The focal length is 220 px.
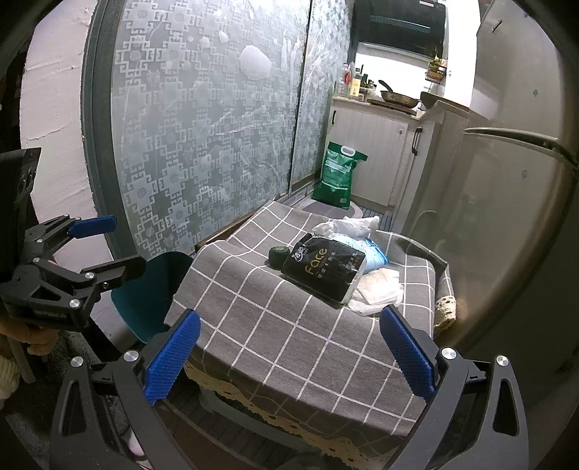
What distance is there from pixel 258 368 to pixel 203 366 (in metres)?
0.082

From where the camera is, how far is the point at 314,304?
19.7cm

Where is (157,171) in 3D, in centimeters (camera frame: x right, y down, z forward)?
(-34.2, -18.7, 48.3)

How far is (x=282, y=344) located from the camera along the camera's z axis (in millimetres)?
183

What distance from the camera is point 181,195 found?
0.592 metres

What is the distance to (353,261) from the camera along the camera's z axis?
0.668 ft

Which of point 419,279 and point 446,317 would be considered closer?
point 446,317

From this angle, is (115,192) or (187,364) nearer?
(187,364)

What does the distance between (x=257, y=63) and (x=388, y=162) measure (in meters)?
1.032

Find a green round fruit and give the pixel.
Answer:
(279, 254)

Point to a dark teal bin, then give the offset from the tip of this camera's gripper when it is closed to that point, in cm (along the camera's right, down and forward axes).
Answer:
[145,297], offset (-36.2, 9.7, 33.4)

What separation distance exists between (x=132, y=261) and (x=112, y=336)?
0.540 metres

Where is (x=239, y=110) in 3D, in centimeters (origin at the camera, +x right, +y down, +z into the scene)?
(-16.8, -45.7, 64.9)

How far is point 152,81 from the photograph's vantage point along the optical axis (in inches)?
13.41

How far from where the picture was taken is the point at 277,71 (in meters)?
0.703

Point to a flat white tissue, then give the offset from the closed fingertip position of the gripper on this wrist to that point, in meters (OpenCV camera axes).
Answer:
[378, 293], offset (0.090, 0.014, 0.079)

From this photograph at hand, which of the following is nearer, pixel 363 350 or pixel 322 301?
pixel 363 350

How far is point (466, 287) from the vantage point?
20.6 cm

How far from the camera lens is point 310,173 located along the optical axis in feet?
5.014

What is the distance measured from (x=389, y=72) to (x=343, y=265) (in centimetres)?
193.0

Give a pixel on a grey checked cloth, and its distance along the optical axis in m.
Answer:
(275, 311), 0.199 m
